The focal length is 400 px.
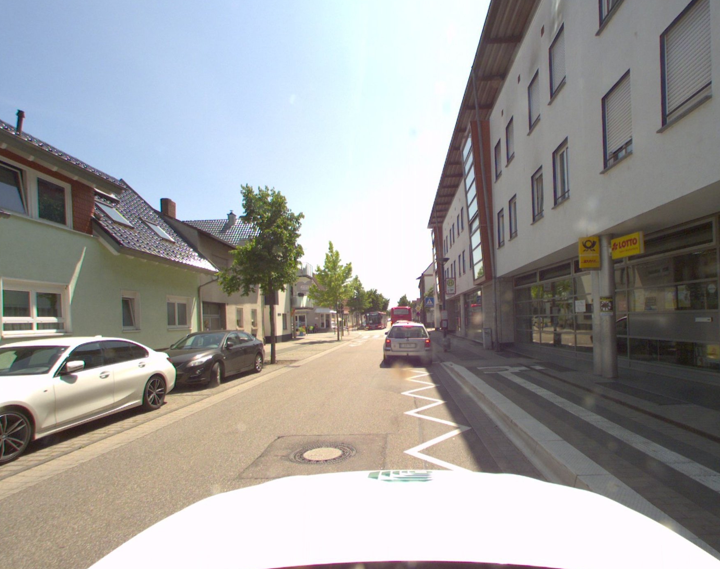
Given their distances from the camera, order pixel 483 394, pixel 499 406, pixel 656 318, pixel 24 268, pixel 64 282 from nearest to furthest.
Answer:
pixel 499 406, pixel 483 394, pixel 656 318, pixel 24 268, pixel 64 282

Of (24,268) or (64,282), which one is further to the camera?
(64,282)

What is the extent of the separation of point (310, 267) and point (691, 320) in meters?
34.0

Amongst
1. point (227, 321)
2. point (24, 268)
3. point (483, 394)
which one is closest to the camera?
point (483, 394)

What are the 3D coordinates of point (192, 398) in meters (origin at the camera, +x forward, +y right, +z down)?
(8.55, -3.49, 2.41)

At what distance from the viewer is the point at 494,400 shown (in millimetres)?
6298

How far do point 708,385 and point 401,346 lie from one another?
26.6 ft

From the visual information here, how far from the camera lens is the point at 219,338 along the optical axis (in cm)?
1345

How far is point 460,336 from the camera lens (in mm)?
28432

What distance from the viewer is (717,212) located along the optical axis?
6.53 m

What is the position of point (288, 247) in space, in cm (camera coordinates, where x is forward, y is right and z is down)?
(1688, -284, -145)

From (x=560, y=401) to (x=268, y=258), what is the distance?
1233 centimetres

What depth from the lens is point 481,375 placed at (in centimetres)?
904

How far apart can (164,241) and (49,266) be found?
5.80m

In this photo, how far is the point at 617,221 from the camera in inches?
288

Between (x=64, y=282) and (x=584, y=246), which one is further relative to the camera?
(x=64, y=282)

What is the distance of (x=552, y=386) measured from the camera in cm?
710

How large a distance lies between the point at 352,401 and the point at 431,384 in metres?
2.47

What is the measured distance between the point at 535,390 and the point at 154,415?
684cm

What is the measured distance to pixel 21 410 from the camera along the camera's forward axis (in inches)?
205

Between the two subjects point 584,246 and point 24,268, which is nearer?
point 584,246

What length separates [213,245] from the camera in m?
22.0

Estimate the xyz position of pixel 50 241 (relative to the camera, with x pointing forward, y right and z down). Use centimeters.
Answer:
(1187, -842, -111)
